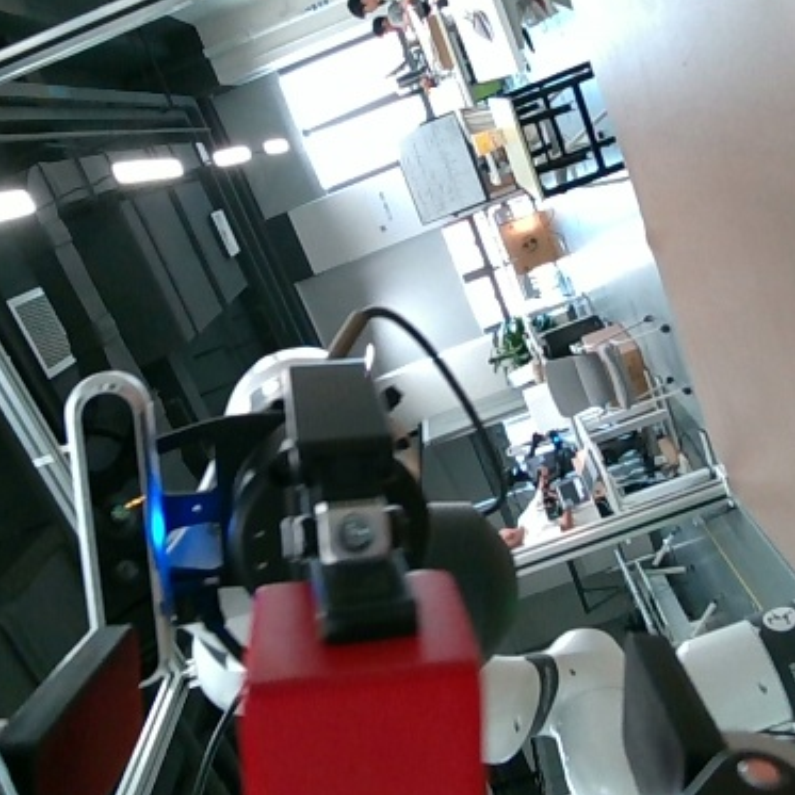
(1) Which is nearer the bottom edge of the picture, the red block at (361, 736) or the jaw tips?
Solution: The red block at (361, 736).
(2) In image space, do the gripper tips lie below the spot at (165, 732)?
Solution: No.
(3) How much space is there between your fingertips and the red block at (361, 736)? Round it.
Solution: About 2 cm.
